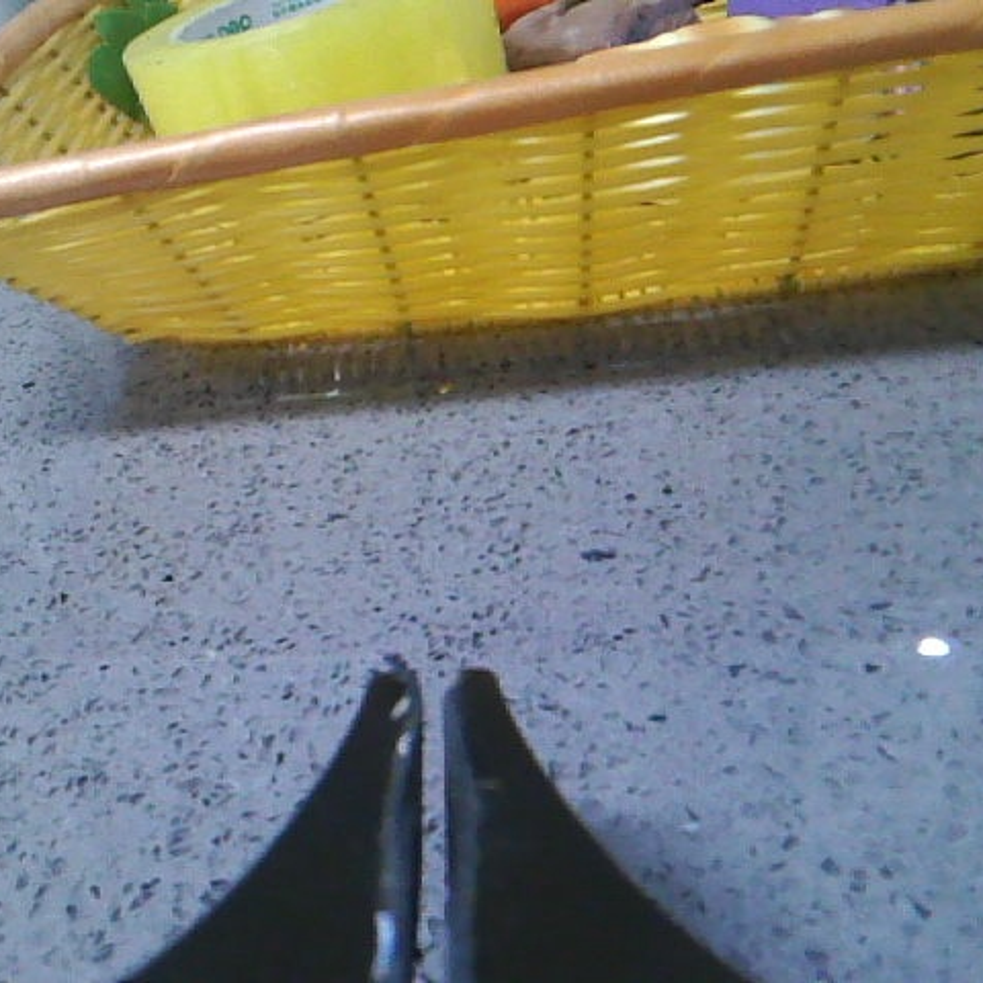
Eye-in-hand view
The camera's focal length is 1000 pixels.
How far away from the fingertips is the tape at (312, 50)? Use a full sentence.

The distance from the fingertips to the tape at (312, 50) is 20.6 centimetres.

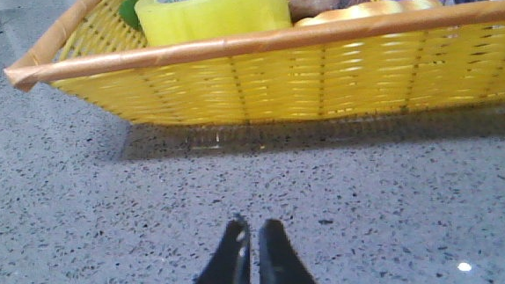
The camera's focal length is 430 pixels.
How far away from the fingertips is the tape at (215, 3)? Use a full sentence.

The distance from the fingertips to the tape at (215, 3) is 20.2 centimetres.

